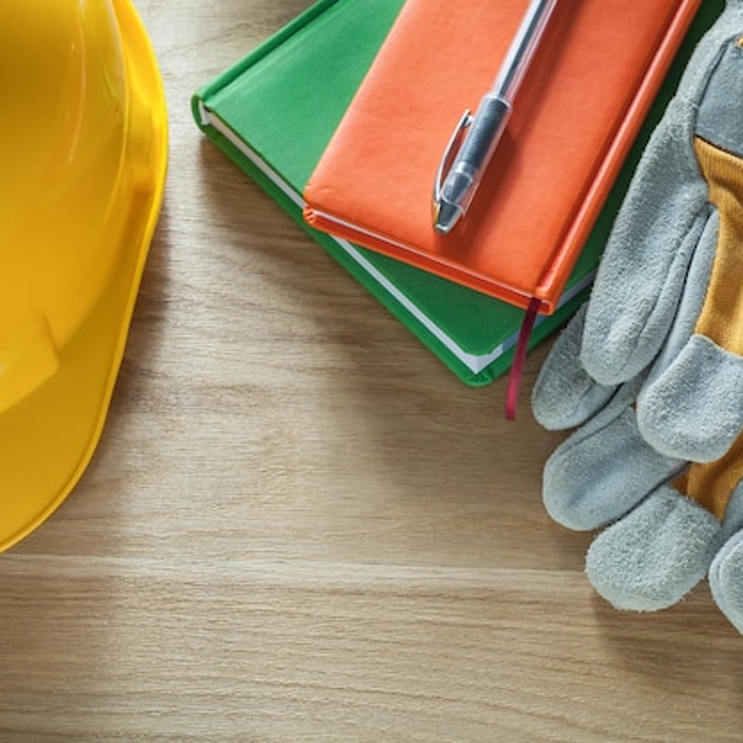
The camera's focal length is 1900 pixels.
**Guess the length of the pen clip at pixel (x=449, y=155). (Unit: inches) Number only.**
1.4

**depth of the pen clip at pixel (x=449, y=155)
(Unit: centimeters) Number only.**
65.8

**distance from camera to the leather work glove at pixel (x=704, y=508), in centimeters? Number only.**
65.1

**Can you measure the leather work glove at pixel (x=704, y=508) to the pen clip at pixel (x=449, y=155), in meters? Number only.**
0.149

